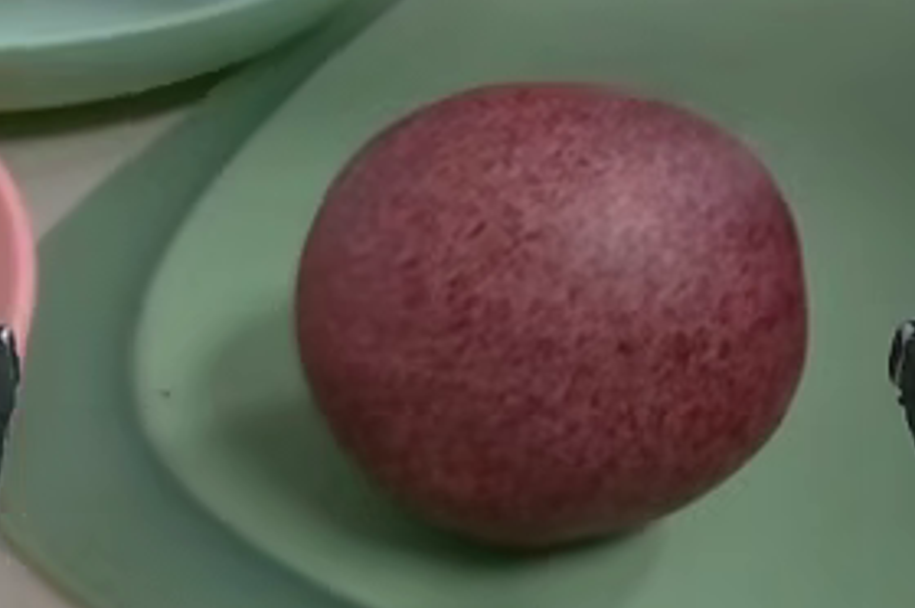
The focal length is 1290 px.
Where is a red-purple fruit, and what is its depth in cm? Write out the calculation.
Location: (553, 276)
Endpoints: (295, 317), (805, 317)
Span in the image = 805 − 295 = 510 px
Physical span ≈ 6.1 cm
Depth = focal length × physical span / span in the image = 1290 × 6.1 / 510 = 15.4 cm
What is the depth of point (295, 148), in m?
0.248
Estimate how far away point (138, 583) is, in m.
0.165
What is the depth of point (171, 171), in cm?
24.1
